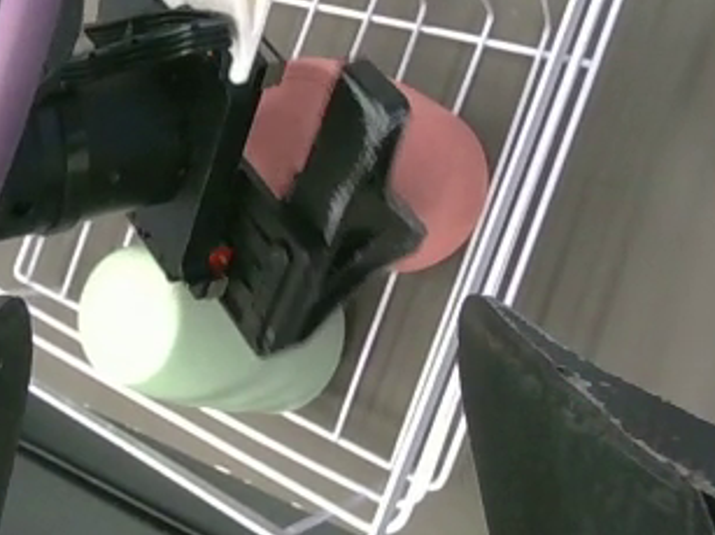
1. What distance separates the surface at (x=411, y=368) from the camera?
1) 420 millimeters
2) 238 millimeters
1
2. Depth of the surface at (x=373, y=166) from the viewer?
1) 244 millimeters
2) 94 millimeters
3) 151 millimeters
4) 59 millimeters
1
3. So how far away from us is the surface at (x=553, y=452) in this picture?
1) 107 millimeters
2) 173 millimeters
1
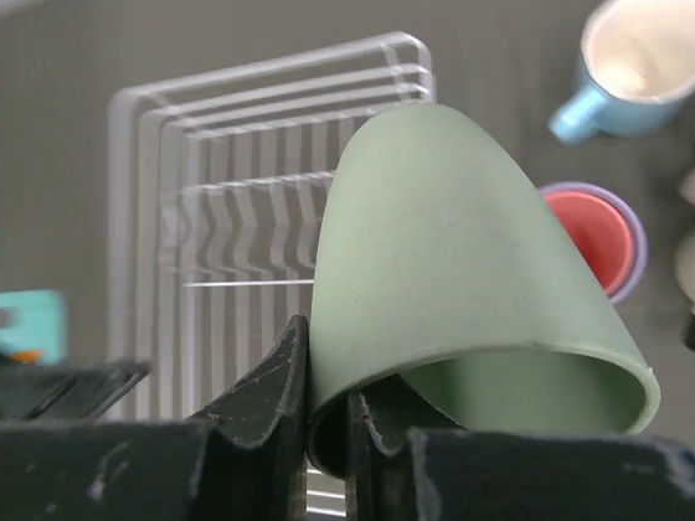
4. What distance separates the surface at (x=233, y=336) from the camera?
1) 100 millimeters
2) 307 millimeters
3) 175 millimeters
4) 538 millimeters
4
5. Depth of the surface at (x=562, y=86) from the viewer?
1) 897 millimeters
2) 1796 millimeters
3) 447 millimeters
3
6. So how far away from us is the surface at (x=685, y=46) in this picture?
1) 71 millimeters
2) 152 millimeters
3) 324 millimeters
3
